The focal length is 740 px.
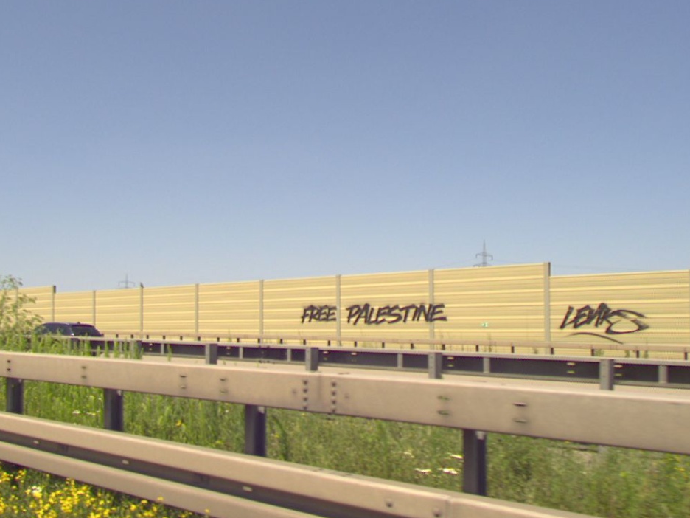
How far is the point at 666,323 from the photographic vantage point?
84.9 ft

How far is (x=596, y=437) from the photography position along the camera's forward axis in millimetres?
2635

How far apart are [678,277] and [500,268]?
6.38 metres

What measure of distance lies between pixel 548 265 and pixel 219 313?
18.1m

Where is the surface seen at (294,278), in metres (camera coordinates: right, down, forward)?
(-2.51, 0.94, 36.09)

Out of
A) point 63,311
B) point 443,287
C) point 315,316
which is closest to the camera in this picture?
point 443,287

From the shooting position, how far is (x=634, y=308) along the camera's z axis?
26.6 metres

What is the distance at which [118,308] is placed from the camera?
44.8 meters

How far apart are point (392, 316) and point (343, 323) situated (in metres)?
2.72

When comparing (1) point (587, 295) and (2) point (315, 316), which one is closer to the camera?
(1) point (587, 295)

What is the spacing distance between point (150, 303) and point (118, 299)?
3.22 metres

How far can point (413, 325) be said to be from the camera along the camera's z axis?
31857 mm

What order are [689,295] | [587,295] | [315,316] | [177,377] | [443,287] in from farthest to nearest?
[315,316]
[443,287]
[587,295]
[689,295]
[177,377]

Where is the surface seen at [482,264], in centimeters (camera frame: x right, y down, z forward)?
(547, 25, 3012)

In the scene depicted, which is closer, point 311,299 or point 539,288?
point 539,288

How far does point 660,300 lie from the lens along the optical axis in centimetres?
2606

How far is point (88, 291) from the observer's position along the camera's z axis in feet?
154

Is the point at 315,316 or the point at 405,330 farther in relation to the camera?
the point at 315,316

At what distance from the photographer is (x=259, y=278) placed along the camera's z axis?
37.5m

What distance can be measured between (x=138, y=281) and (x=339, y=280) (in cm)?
1514

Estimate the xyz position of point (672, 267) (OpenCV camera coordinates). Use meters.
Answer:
(11.03, 0.32, 25.85)

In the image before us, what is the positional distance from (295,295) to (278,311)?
1.26 m

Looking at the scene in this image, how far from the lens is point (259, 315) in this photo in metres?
37.4
